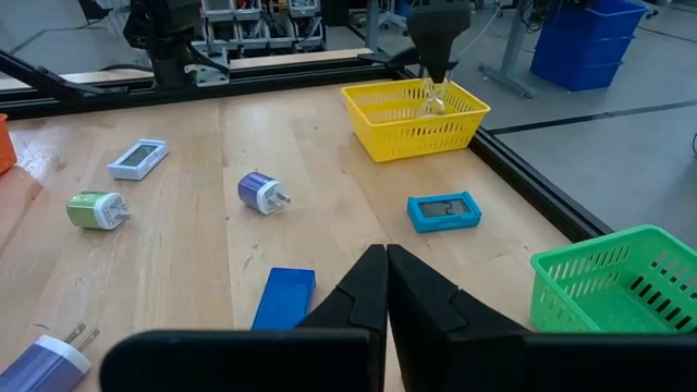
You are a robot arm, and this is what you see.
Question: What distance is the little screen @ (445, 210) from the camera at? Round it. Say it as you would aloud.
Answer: thirteen inches

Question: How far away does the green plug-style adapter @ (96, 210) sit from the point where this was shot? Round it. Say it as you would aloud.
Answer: twelve inches

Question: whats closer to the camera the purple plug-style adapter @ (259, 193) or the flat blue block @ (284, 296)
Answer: the flat blue block

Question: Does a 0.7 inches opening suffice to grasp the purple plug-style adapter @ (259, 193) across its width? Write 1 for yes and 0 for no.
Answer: 0

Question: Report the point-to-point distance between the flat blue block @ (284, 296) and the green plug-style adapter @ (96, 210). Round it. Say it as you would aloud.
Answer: eight inches

